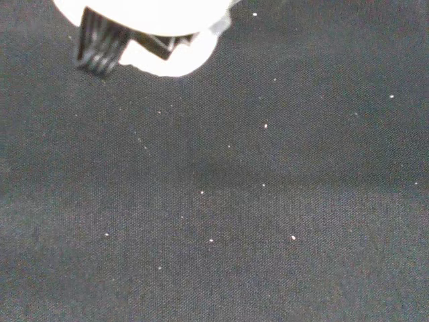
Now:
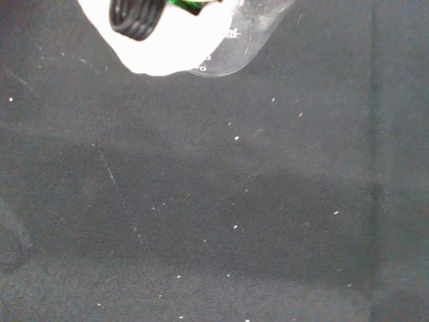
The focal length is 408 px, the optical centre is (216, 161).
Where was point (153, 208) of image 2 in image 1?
[158, 112]
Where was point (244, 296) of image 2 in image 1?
[285, 210]
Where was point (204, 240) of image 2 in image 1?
[228, 147]
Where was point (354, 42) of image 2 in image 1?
out of view
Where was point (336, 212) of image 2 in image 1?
[390, 98]
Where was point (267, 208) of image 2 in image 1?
[302, 101]
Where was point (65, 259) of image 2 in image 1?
[56, 184]
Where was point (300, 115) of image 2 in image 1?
out of view
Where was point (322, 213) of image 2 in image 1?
[372, 100]
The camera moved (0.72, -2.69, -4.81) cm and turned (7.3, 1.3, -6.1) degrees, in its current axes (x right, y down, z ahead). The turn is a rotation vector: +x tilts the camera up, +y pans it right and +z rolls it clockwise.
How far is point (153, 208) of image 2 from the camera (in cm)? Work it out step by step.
Match in image 1: (158, 112)
Lens distortion: small
Without the rotation = (158, 112) rotated by (-7.3, -1.3, 6.1) degrees = (152, 158)
Shift in y = 158 - 208 = -50 px
Pixels from centre = 158 - 161 = -3 px
Depth = (focal length * move down - pixels from centre * move ahead) / shift = (408 * (-2.69) - (-3) * (-4.81)) / (-50) = (-1097.52 - 14.43) / (-50) = -1111.95 / (-50) = 22.2 cm
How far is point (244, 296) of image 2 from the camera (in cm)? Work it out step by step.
Match in image 1: (285, 210)
Lens distortion: small
Without the rotation = (285, 210) rotated by (-7.3, -1.3, 6.1) degrees = (269, 270)
Shift in y = 270 - 296 = -26 px
Pixels from centre = 270 - 161 = 109 px
Depth = (focal length * move down - pixels from centre * move ahead) / shift = (408 * (-2.69) - 109 * (-4.81)) / (-26) = (-1097.52 - (-524.29)) / (-26) = -573.23 / (-26) = 22.0 cm
